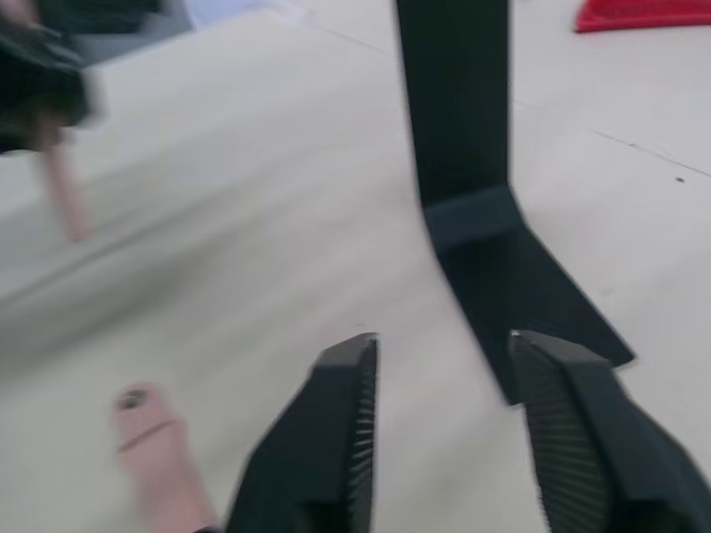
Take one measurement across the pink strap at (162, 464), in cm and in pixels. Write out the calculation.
Real size ≈ 2.0 cm
Edge pixels: (132, 475), (187, 455)
Size in pixels = √((187 − 132)² + (475 − 455)²) = 59 px
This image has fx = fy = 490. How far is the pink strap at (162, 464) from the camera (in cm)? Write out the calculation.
Distance = focal length × real size / size in pixels = 490 × 2.0 / 59 = 16.6 cm
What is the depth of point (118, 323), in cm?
23.1
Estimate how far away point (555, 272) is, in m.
0.206
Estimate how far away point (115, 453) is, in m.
0.178
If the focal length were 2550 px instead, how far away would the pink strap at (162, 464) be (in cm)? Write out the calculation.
Distance = focal length × real size / size in pixels = 2550 × 2.0 / 59 = 86.4 cm
